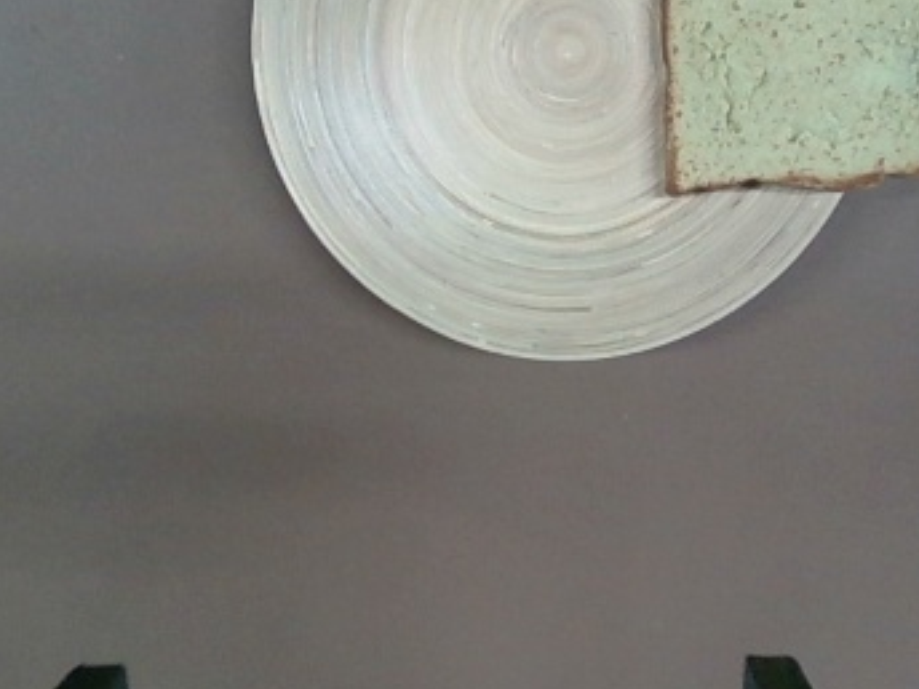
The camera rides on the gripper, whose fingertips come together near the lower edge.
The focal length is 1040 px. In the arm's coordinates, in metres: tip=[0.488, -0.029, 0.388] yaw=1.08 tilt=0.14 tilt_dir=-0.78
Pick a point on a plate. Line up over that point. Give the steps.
Plate: at (455, 30)
Going straight down, the gripper lands at: (517, 247)
Gap right in the picture ≈ -0.030 m
Gap up in the picture ≈ 0.109 m
Picture right, in the arm's axes = (cos(yaw), sin(yaw)) = (cos(1.08), sin(1.08)) = (0.471, 0.882)
Picture up, in the arm's axes = (-sin(yaw), cos(yaw)) = (-0.882, 0.471)
Move = gap right · picture right + gap up · picture up = -0.030 · (0.471, 0.882) + 0.109 · (-0.882, 0.471) = (-0.110, 0.025) m
New position = tip + move = (0.488, -0.029) + (-0.110, 0.025) = (0.378, -0.004) m
Distance to move = √((-0.110)² + 0.025²) = 0.113 m
Lined up before the move (within 0.02 m)? 0.113 ≥ 0.02, so no
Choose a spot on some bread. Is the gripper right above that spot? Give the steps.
Bread: at (824, 65)
Going straight down, the gripper lands at: (517, 247)
Gap right in the picture ≈ 0.144 m
Gap up in the picture ≈ 0.089 m
Picture right, in the arm's axes = (cos(yaw), sin(yaw)) = (cos(1.08), sin(1.08)) = (0.471, 0.882)
Picture up, in the arm's axes = (-sin(yaw), cos(yaw)) = (-0.882, 0.471)
Move = gap right · picture right + gap up · picture up = 0.144 · (0.471, 0.882) + 0.089 · (-0.882, 0.471) = (-0.011, 0.169) m
New position = tip + move = (0.488, -0.029) + (-0.011, 0.169) = (0.477, 0.140) m
Distance to move = √((-0.011)² + 0.169²) = 0.169 m
Lined up (within 0.02 m)? 0.169 ≥ 0.02, so no
